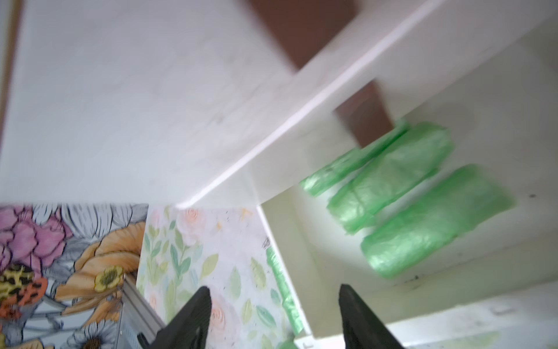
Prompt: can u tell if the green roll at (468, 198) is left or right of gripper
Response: Right.

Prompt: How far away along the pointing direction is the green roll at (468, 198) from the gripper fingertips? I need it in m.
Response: 0.054 m.

